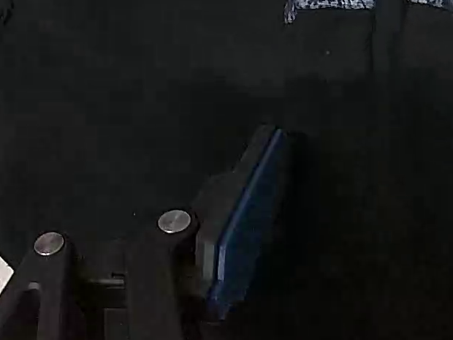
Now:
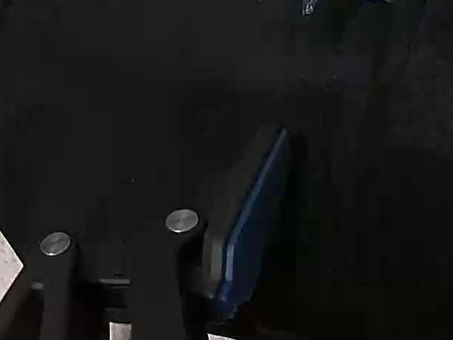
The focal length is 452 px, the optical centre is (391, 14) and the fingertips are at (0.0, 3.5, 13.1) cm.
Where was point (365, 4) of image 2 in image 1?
[347, 12]
